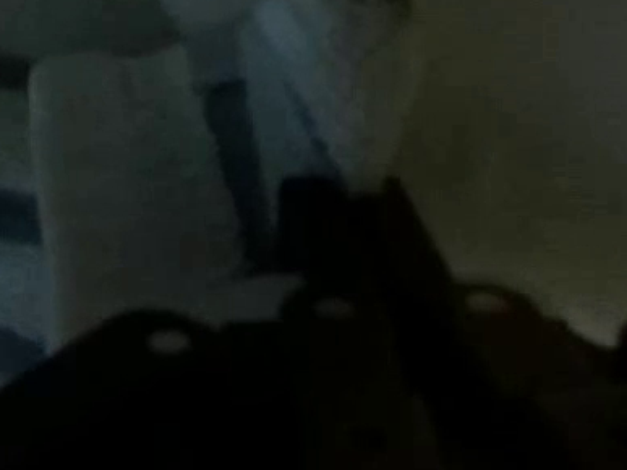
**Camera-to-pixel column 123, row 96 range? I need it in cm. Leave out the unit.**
18

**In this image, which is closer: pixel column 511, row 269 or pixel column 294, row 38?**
pixel column 294, row 38

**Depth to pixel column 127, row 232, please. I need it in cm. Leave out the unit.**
17

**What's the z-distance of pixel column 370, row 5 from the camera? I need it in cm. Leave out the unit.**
17

